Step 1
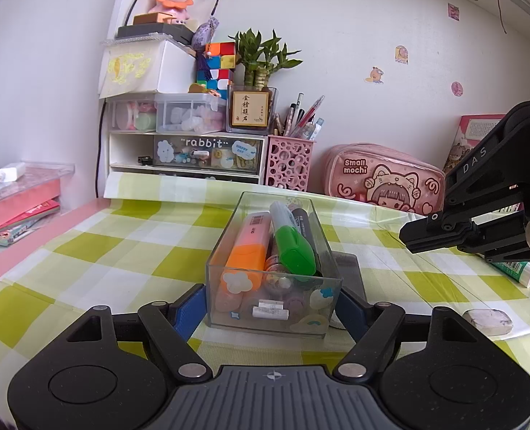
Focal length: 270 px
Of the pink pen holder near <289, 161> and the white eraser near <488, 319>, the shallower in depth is the white eraser.
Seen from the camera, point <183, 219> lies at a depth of 31.0 cm.
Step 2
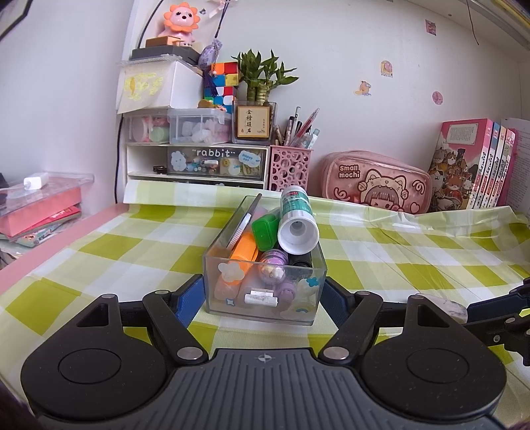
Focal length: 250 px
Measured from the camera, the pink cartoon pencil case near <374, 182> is 40.1 cm away.
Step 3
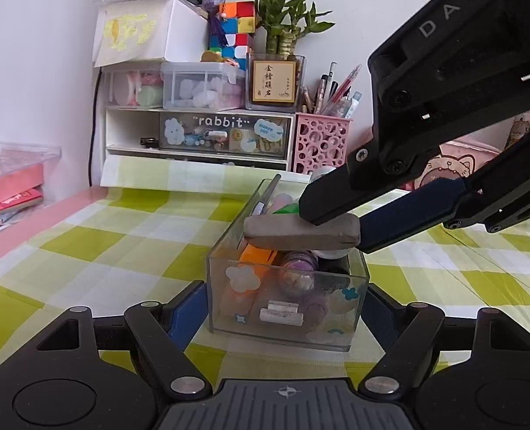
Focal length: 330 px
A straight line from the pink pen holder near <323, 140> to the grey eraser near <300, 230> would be 31.3 cm long.
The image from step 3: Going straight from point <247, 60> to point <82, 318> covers 39.5 cm.
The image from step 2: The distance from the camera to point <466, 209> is 32.3 cm.
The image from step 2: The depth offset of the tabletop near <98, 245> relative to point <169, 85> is -5.3 cm.
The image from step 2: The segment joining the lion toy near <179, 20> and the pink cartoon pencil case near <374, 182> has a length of 47.0 cm.
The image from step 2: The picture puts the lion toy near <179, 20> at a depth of 31.9 cm.
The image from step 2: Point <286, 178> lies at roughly 43.7 cm from the camera.
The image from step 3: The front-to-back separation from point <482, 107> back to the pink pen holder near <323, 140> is 35.4 cm.
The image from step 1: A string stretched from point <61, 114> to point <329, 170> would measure 58.4 cm.
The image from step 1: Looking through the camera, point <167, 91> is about 30.8 cm away.
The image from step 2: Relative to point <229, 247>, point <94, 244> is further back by 5.9 cm.
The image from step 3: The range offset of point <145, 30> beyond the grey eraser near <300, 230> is 14.2 cm.
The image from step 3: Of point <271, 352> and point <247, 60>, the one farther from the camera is point <247, 60>.
